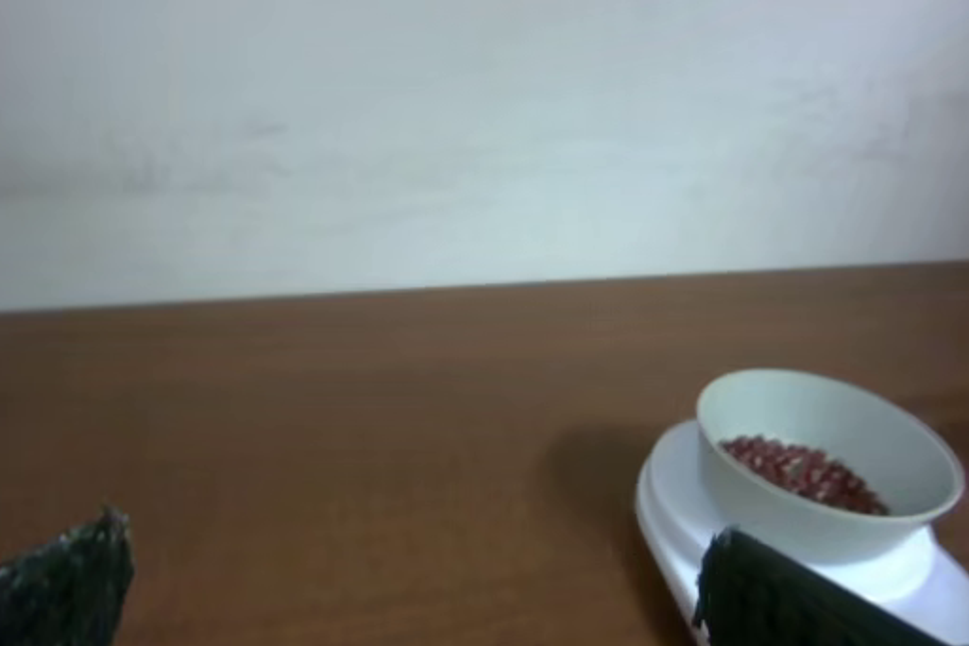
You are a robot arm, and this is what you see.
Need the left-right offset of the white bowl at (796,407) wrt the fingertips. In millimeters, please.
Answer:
Right 223 mm.
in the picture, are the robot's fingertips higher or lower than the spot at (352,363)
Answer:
Lower.
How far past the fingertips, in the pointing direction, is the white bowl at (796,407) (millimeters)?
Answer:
Approx. 242 mm.
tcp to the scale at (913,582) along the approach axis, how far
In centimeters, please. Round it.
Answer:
Approx. 15 cm.
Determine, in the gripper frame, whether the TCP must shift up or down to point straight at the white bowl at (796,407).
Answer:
Down.
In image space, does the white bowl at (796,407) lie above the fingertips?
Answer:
Yes.
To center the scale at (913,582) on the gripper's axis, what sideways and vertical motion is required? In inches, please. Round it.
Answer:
Right 10 in, then down 7 in.
